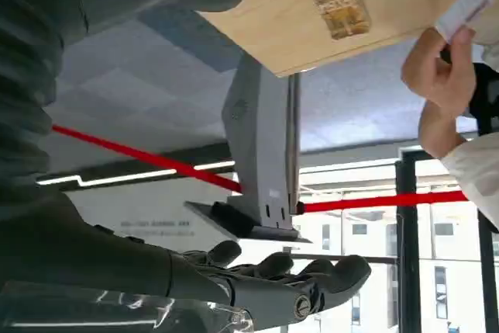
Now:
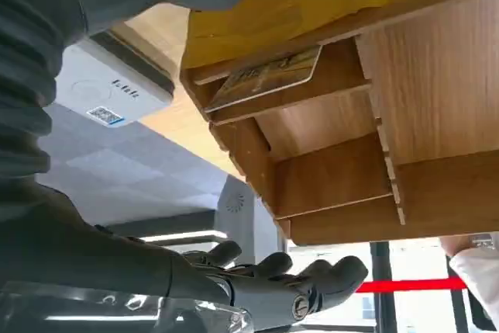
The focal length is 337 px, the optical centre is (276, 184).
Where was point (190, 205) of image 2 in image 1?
[212, 134]
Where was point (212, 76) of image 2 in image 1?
out of view
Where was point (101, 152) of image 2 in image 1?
[112, 71]
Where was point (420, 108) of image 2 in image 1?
out of view
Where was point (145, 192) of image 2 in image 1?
[162, 120]
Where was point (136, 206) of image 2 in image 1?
[157, 136]
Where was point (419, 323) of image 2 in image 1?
[439, 259]
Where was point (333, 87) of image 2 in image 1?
out of view
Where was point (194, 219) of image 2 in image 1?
[214, 150]
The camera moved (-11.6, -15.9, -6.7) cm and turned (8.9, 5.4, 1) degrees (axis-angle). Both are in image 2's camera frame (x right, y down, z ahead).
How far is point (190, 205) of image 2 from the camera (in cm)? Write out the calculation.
Match in image 1: (212, 134)
Lens distortion: small
Without the rotation = (212, 134) rotated by (-8.9, -5.4, -1) degrees = (179, 188)
Shift in y = 188 - 205 = -17 px
Pixels from centre = 188 - 184 = 4 px
Depth = (focal length * move down - pixels from centre * move ahead) / shift = (337 * (-15.9) - 4 * (-6.7)) / (-17) = (-5358.3 - (-26.8)) / (-17) = -5331.5 / (-17) = 313.6 cm
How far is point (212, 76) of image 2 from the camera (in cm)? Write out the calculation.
Match in image 1: out of view, so can't triangulate
Depth: about 18.9 cm
